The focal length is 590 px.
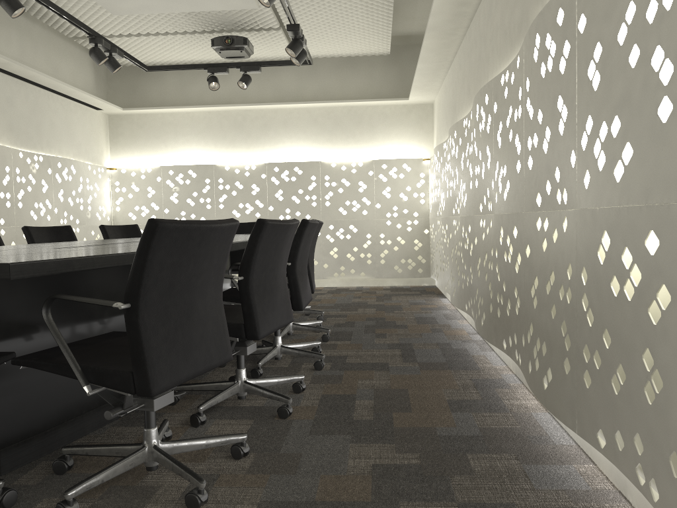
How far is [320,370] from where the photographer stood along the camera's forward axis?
2.92 m

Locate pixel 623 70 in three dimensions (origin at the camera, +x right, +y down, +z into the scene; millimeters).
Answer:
(648, -418, 1334)

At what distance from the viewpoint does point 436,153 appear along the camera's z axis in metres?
5.39

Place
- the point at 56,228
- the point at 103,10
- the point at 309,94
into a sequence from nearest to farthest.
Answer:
the point at 56,228, the point at 103,10, the point at 309,94

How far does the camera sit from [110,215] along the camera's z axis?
21.7ft

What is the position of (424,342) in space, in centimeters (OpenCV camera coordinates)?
(52, 53, 352)

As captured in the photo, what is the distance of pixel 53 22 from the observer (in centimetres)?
501

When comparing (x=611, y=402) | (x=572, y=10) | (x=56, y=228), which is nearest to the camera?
(x=611, y=402)

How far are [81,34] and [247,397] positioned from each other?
4311 millimetres

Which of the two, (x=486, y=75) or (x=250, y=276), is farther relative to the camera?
(x=486, y=75)

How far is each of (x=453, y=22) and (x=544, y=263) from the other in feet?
7.78

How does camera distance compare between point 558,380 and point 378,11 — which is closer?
point 558,380

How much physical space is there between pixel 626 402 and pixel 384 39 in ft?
16.2

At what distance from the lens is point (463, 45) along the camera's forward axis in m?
4.22

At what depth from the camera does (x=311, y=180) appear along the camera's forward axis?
255 inches

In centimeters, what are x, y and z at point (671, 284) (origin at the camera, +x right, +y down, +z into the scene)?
(64, 6, 113)

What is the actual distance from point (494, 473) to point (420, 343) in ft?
5.92

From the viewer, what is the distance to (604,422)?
1.52 meters

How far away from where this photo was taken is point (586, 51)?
1.57m

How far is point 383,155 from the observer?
6550mm

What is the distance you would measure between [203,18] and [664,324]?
4.74 m

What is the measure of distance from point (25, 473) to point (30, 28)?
4.74 metres

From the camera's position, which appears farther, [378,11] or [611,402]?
[378,11]
